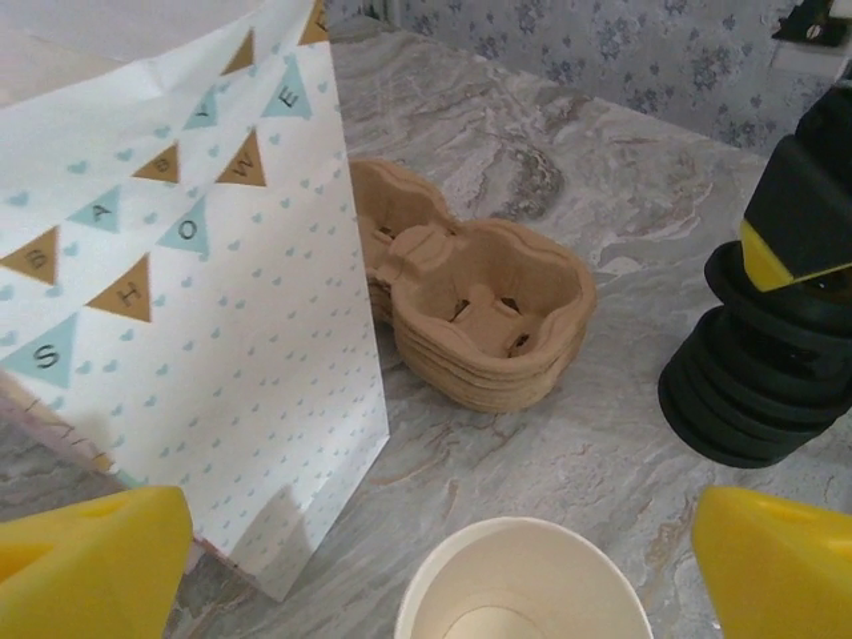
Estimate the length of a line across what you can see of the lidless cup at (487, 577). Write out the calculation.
True span ≈ 7.5 cm
Edges: (413, 577), (626, 577)
Apparent span = 626 - 413 = 213 px
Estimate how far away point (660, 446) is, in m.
0.331
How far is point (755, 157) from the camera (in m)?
0.519
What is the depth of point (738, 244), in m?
0.285
